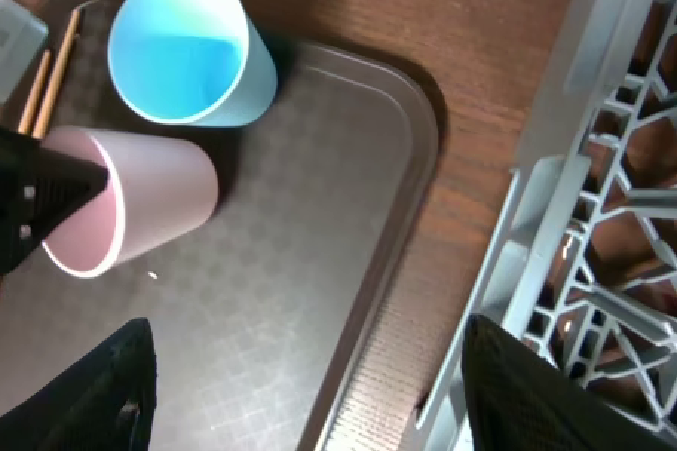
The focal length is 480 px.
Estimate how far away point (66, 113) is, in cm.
34.7
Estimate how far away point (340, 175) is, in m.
0.301
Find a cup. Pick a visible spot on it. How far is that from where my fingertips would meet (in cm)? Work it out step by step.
Where the fingertips would meet: pixel (312, 358), depth: about 9.5 cm
Cup: pixel (193, 74), depth: about 29.7 cm
Ahead = object depth - fingertip depth = 29.7 - 9.5 = 20.2 cm
Right of the fingertips: about -7.3 cm
Down from the fingertips: about -10.1 cm
Total distance = sqrt(ahead^2 + right^2 + down^2) = sqrt(20.2^2 + (-7.3)^2 + (-10.1)^2) = 23.7 cm
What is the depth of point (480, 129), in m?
0.287
